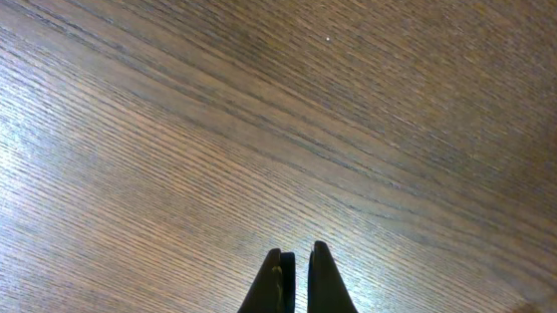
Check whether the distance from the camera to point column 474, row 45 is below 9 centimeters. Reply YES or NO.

NO.

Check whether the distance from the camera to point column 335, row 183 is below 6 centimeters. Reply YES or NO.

NO.

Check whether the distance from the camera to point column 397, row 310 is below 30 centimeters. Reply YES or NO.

YES.

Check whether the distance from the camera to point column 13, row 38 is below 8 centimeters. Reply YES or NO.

NO.

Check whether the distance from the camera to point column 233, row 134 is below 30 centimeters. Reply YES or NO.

YES.

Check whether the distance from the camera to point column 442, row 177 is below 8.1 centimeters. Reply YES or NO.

NO.

